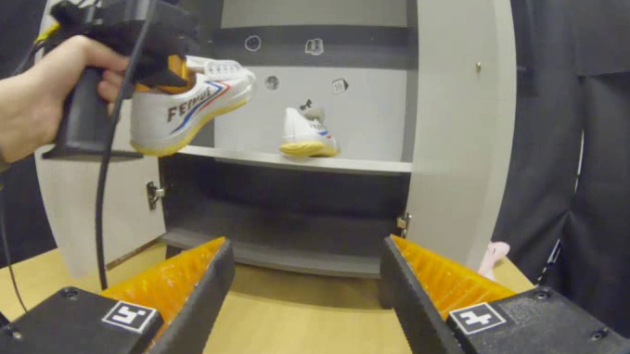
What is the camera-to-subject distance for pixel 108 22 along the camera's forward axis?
143 millimetres

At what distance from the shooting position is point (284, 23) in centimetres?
67.9

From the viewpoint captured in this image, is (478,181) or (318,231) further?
(318,231)

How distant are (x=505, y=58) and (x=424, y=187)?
0.775 feet

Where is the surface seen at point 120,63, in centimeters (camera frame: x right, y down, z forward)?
(-14.2, -8.7, 16.7)

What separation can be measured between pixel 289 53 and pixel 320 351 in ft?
2.468

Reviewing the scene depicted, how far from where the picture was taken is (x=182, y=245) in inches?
21.09

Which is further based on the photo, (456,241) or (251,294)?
(251,294)

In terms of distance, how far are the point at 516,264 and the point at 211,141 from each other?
1.288m

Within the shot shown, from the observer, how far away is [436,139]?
1.096 ft

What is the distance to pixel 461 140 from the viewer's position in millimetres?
256

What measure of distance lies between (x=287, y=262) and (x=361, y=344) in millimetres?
219

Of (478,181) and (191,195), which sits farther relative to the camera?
(191,195)

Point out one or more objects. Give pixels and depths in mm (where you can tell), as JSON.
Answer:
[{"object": "shelf", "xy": [303, 161], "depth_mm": 486}, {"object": "white shoe", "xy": [193, 107]}]

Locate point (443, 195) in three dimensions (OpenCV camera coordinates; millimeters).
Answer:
(137, 27, 302)

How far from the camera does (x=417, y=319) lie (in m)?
0.095

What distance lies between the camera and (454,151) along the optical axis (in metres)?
0.277

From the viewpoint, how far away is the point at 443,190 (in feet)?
0.990
